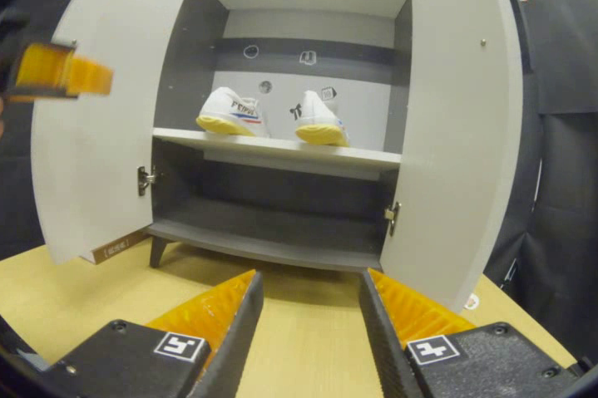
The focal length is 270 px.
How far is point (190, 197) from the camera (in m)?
0.62
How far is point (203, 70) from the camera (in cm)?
60.5
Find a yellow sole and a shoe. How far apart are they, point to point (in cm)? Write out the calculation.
Yellow sole: pixel (318, 135), depth ≈ 37.6 cm
Shoe: pixel (229, 116), depth ≈ 39.0 cm
Gap across the image ≈ 14.1 cm
Depth gap = 39.0 − 37.6 = 1.4 cm
Straight-line distance = √(gap across the image² + depth gap²) = √(14.1² + 1.4²) = 14.2 cm
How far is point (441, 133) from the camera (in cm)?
25.9
